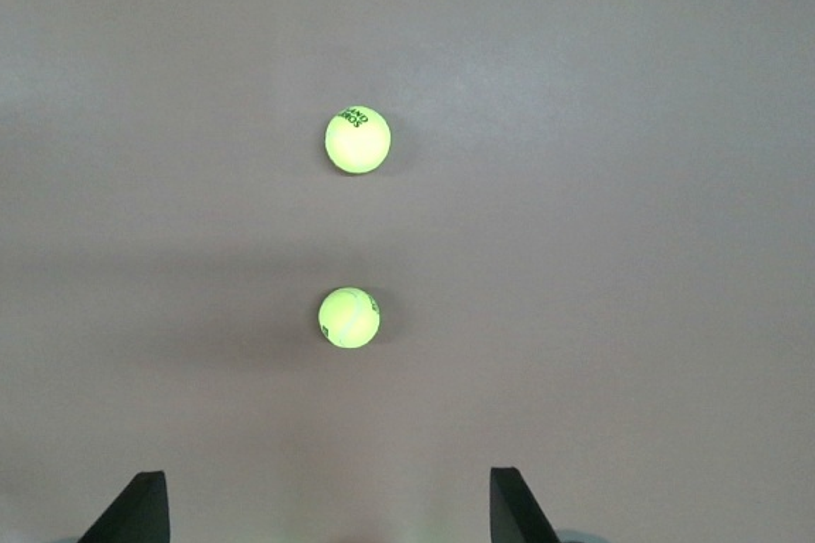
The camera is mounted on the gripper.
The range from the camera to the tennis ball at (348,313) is 593 mm.
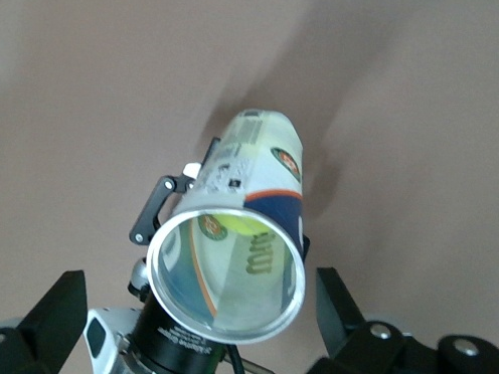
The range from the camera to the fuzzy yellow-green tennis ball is 237 mm.
